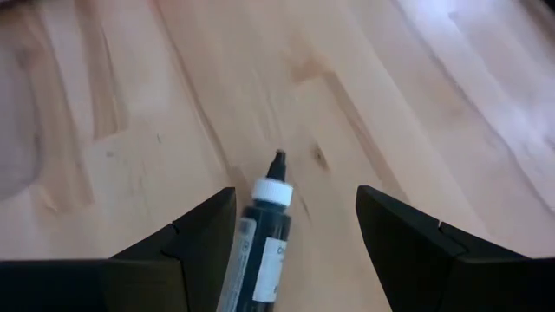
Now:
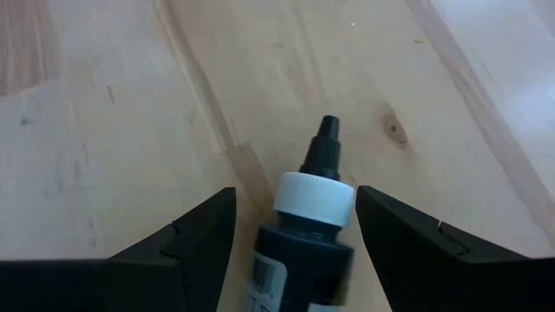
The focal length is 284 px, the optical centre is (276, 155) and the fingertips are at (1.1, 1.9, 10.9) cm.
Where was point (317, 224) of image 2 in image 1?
[274, 204]
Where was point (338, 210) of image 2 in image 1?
[285, 198]
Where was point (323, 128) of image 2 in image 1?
[277, 156]
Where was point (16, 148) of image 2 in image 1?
[104, 170]
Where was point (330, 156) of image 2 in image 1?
[281, 172]
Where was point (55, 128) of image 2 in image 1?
[126, 158]
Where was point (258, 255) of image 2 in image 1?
[244, 219]
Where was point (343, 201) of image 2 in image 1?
[288, 194]
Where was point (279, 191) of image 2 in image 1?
[254, 188]
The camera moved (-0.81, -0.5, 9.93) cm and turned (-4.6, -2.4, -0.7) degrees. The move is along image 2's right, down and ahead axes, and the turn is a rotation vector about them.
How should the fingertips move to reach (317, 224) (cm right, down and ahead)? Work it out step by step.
Same point in image 1: (274, 204)
Lens distortion: small
Corrected for the turn = (274, 204) rotated by (4.6, 2.4, 0.7) degrees = (285, 181)
Disparity in y = 181 − 224 = -43 px
Pixels from centre = 181 − 155 = 26 px
Depth = (focal length × move down − pixels from centre × move ahead) ÷ disparity = (284 × (-0.5) − 26 × 9.93) ÷ (-43) = (-142 − 258.18) ÷ (-43) = -400.18 ÷ (-43) = 9.3 cm
Right of the camera = (x − centre x) × depth ÷ focal length = (317 − 276) × 9.3 ÷ 284 = 1.3 cm
Down from the camera = (y − centre y) × depth ÷ focal length = (224 − 155) × 9.3 ÷ 284 = 2.3 cm
Offset = (right, down, depth) − fingertips = (1.3, 2.3, 9.3) − (1.1, 1.9, 10.9) = (0.2, 0.4, -1.6) cm
Would the fingertips close on that exact spot? yes
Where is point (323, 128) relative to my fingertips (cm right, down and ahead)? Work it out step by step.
Same point in image 1: (277, 156)
Lens distortion: small
Corrected for the turn = (277, 156) rotated by (4.6, 2.4, 0.7) degrees = (289, 133)
Disparity in x = 289 − 323 = -34 px
Pixels from centre = 289 − 276 = 13 px
Depth = (focal length × move right − pixels from centre × move ahead) ÷ disparity = (284 × (-0.81) − 13 × 9.93) ÷ (-34) = (-230.04 − 129.09) ÷ (-34) = -359.13 ÷ (-34) = 10.6 cm
Right of the camera = (x − centre x) × depth ÷ focal length = (323 − 276) × 10.6 ÷ 284 = 1.8 cm
Down from the camera = (y − centre y) × depth ÷ focal length = (128 − 155) × 10.6 ÷ 284 = -1.0 cm
Offset = (right, down, depth) − fingertips = (1.8, -1.0, 10.6) − (1.1, 1.9, 10.9) = (0.7, -2.9, -0.3) cm
Would the fingertips close on that exact spot? no
